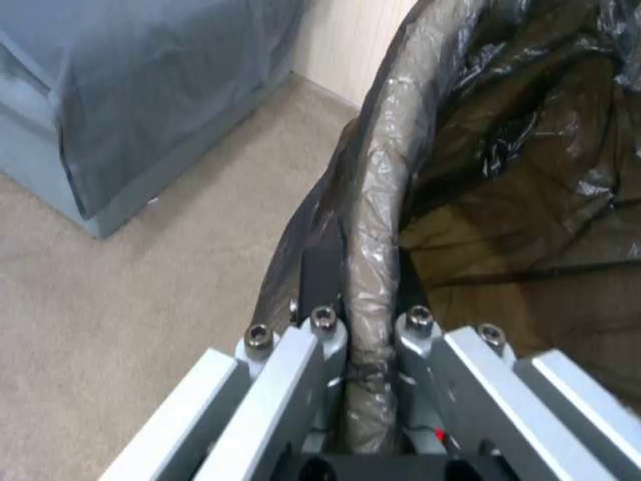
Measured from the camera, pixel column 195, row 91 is 0.627 meters away.
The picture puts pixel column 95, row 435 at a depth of 0.446 meters.
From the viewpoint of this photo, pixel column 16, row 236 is 0.584 meters away.
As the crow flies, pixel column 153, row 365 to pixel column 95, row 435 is 0.097 meters.
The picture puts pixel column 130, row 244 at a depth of 0.620 meters.
